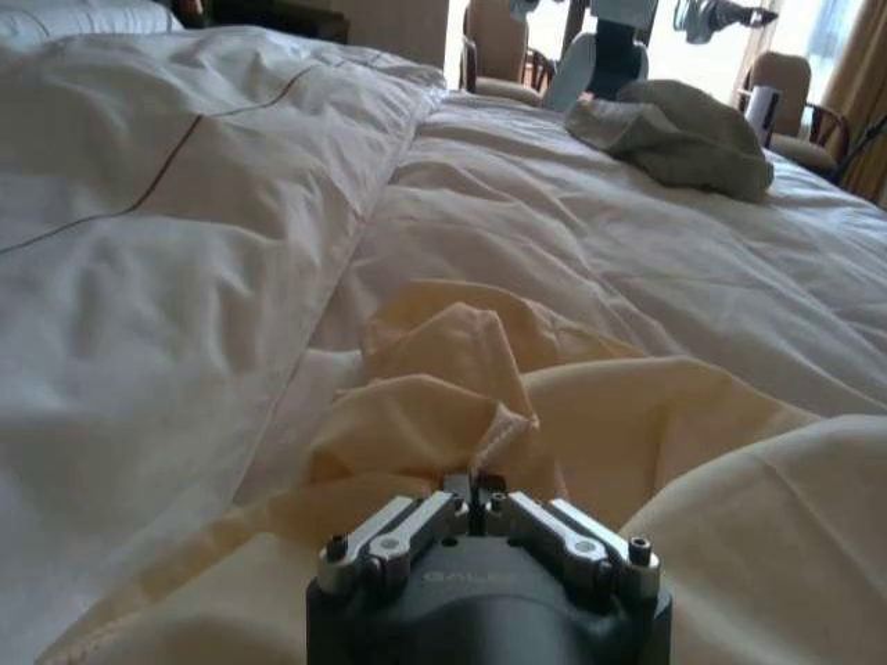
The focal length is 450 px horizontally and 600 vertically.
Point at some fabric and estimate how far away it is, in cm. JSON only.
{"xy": [667, 128], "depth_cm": 96.1}
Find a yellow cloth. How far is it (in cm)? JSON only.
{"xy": [485, 381], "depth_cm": 25.5}
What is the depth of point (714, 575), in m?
0.19
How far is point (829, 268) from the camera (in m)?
0.60
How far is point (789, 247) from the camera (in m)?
0.65
